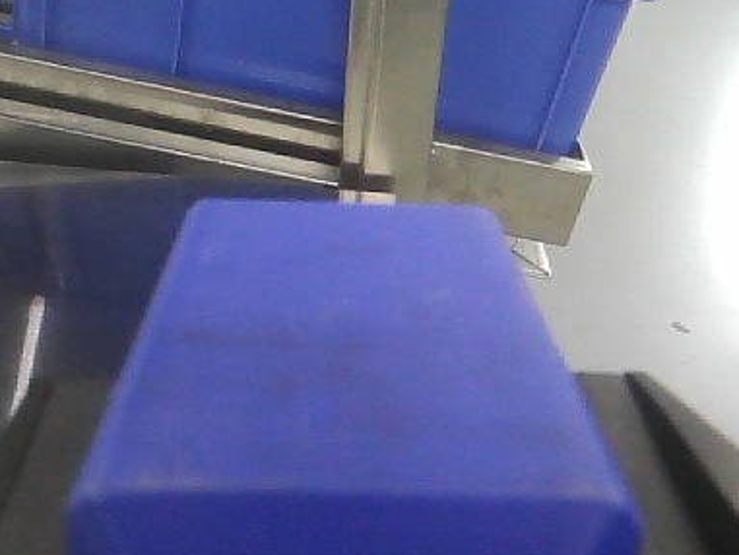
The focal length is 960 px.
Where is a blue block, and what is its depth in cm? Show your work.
Pixel: (350, 474)
Edges: (96, 439), (602, 439)
Span in pixels = 602 − 96 = 506 px
Physical span ≈ 4.0 cm
Depth = focal length × physical span / span in pixels = 960 × 4.0 / 506 = 7.6 cm
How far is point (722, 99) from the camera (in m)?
2.760
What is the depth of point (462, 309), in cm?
9.5
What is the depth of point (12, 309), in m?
0.530
